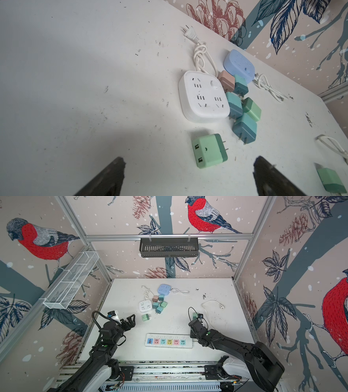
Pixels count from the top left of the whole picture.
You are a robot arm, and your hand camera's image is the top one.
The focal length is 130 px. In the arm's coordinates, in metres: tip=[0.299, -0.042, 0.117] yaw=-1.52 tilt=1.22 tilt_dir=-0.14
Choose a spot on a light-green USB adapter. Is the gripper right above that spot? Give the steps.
Light-green USB adapter: at (206, 150)
Going straight down, the gripper lands at: (147, 183)
Offset right in the image ≈ 0.075 m
Offset up in the image ≈ 0.039 m
Image right, in the arm's axes = (cos(yaw), sin(yaw)) = (cos(-1.52), sin(-1.52)) = (0.051, -0.999)
Image up, in the arm's axes = (-sin(yaw), cos(yaw)) = (0.999, 0.051)
Move = offset right × image right + offset up × image up = 0.075 × (0.051, -0.999) + 0.039 × (0.999, 0.051) = (0.043, -0.073) m
New position = tip + move = (0.299, -0.042) + (0.043, -0.073) = (0.342, -0.115) m
Length of the move = √(0.043² + (-0.073)²) = 0.085 m
Lined up (within 0.02 m)? 0.085 ≥ 0.02, so no
